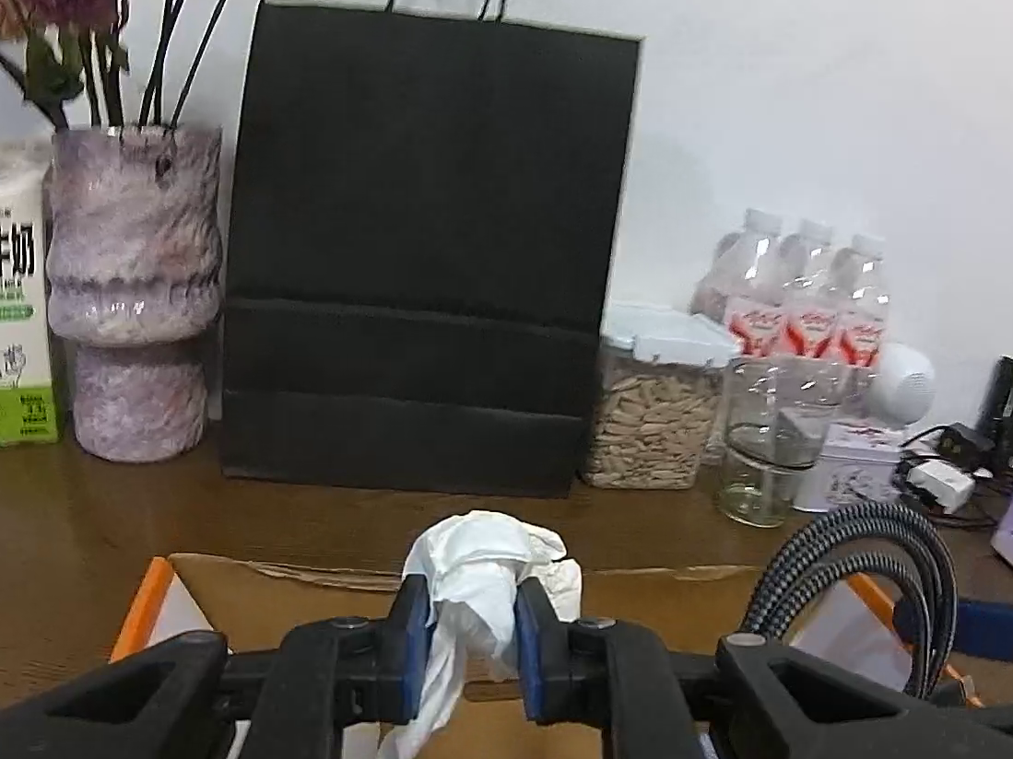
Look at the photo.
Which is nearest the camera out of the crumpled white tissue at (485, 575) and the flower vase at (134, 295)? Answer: The crumpled white tissue.
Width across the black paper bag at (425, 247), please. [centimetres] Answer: Around 25.1cm.
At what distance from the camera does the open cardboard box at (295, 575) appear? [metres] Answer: Around 0.273m.
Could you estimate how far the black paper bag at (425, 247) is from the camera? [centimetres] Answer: Around 43.3cm.
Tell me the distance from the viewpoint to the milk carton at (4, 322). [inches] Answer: Around 16.7in.
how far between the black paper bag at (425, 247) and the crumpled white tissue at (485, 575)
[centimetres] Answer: Around 33.0cm.
